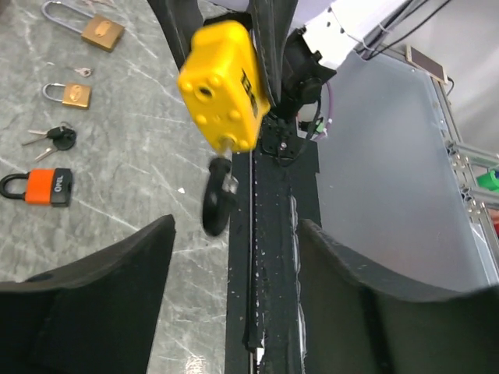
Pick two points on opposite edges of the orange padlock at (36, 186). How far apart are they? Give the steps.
True span ~ 4.3 cm
Endpoints: (36, 169), (36, 205)
Span in pixels = 205 - 169 = 36 px
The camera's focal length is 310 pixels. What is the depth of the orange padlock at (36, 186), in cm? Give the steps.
Depth = focal length * true span / span in pixels = 310 * 4.3 / 36 = 37.0 cm
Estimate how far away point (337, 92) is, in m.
0.65
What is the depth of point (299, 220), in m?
0.48
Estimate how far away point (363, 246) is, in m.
0.51
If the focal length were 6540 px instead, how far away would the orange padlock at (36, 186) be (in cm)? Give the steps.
Depth = focal length * true span / span in pixels = 6540 * 4.3 / 36 = 781.2 cm
